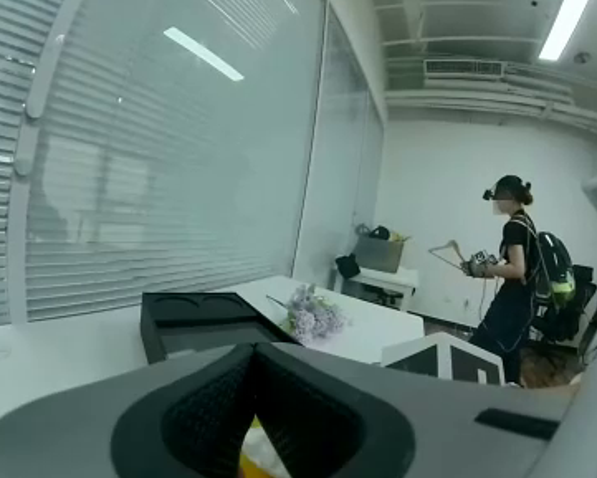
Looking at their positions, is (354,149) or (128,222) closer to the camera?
(128,222)

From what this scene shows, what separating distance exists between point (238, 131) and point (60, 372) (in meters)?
0.728

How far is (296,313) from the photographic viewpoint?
0.530 meters

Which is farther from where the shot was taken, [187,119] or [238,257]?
[238,257]

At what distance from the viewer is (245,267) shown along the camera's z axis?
0.881 metres

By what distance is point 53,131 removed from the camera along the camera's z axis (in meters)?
0.274

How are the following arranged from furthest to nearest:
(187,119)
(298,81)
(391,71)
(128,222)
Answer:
(391,71)
(298,81)
(187,119)
(128,222)

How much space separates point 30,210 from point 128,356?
0.299 m

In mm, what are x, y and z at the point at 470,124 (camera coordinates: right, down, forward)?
(2305, -1436, 2896)

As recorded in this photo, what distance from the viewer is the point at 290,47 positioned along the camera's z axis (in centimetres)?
87.4

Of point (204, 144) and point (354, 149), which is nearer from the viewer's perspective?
point (204, 144)

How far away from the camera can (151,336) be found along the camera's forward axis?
308 millimetres

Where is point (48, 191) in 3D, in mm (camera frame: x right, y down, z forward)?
(-419, -80, 289)

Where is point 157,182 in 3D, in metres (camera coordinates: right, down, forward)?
(-0.315, -0.128, 0.497)

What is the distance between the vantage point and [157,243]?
1.737 ft

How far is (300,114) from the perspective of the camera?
104.1 centimetres

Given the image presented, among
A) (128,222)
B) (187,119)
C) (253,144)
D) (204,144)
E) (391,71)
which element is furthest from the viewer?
(391,71)

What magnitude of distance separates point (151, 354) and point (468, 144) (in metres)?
3.812

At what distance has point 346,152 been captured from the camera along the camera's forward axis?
68.44 inches

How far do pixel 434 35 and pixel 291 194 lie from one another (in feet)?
9.866

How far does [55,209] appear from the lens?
12.02 inches

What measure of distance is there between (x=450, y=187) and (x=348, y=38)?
2287mm

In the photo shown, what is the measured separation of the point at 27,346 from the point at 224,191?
1.979ft
